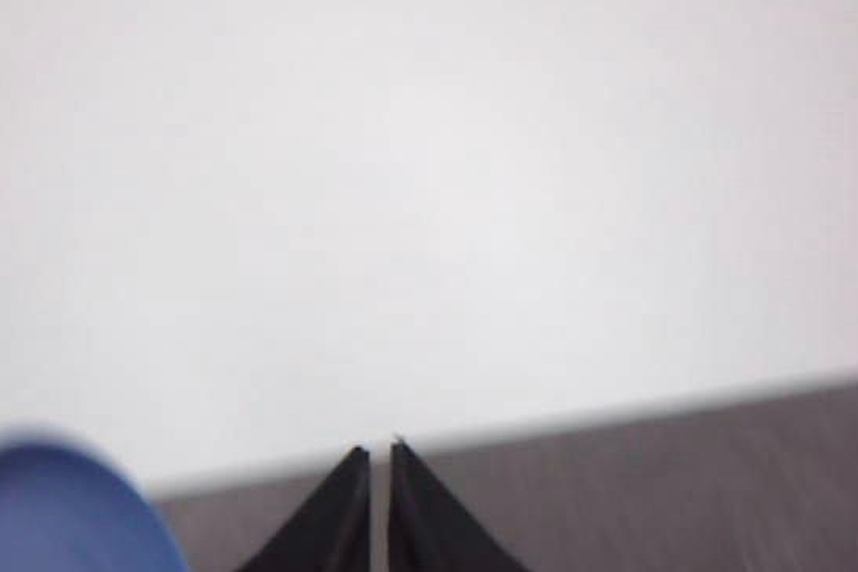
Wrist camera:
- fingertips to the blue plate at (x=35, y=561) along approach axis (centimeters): 17.2
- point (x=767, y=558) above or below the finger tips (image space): below
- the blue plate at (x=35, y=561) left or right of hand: left
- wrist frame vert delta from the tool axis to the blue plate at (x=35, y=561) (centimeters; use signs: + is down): 17.1
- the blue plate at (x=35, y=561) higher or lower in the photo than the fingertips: lower
